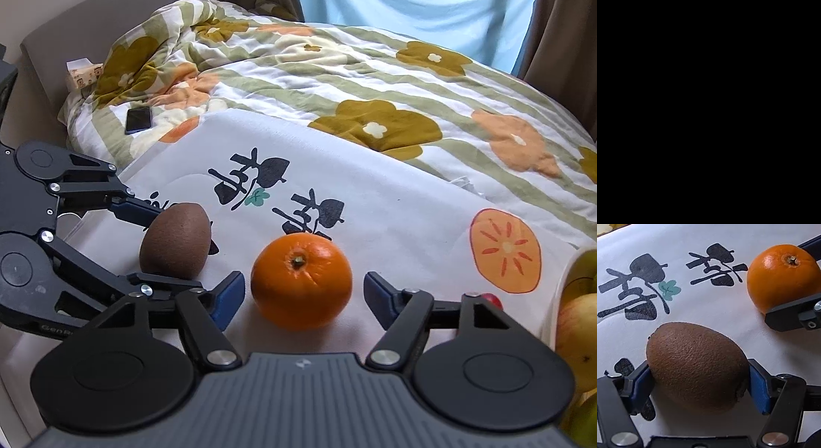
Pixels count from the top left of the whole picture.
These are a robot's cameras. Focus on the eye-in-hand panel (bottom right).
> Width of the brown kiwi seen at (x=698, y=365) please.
Approx. 0.058 m.
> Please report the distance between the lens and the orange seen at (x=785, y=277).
Approx. 0.163 m.
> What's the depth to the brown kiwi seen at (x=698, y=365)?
Approx. 0.124 m.
